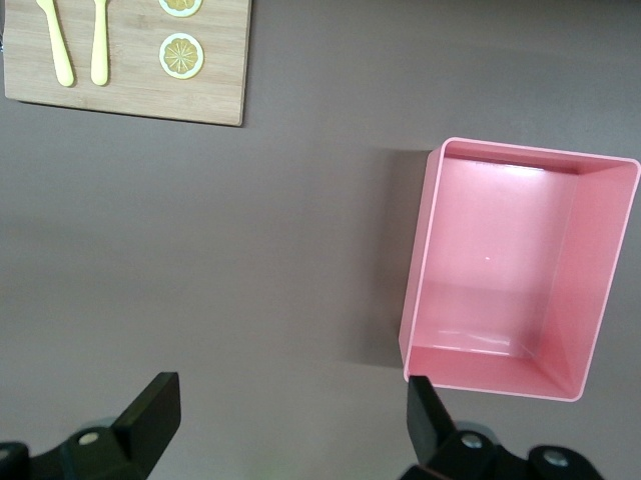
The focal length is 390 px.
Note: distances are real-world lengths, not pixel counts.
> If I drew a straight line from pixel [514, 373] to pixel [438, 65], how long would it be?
Around 0.46 meters.
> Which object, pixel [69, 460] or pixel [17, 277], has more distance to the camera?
Pixel [17, 277].
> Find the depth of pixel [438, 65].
Around 0.54 meters.
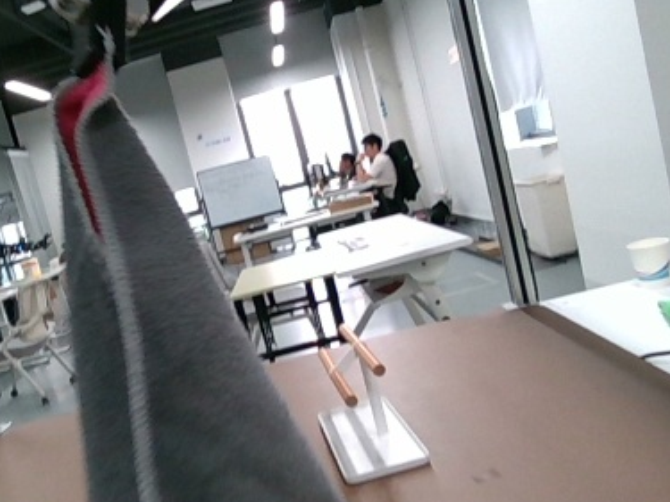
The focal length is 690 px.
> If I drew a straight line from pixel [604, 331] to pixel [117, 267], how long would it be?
Around 1.05 meters.
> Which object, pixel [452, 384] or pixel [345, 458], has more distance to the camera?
Pixel [452, 384].
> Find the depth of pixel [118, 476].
Around 0.23 meters.
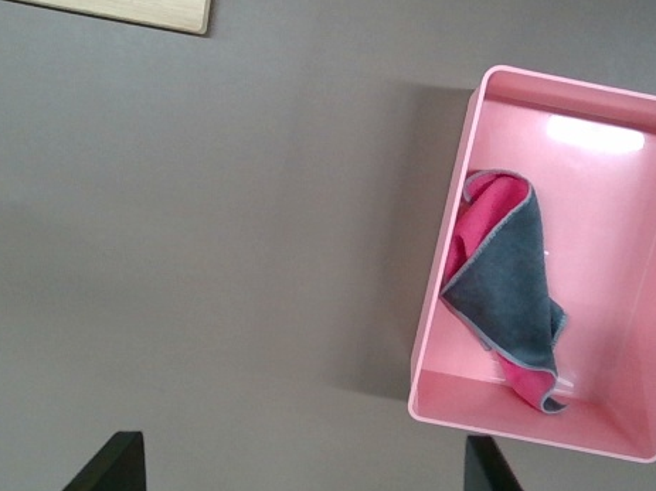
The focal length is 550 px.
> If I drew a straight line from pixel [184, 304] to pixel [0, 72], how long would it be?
Around 0.31 meters.
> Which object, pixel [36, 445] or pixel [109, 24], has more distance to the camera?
Pixel [36, 445].
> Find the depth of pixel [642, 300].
Around 0.57 meters.
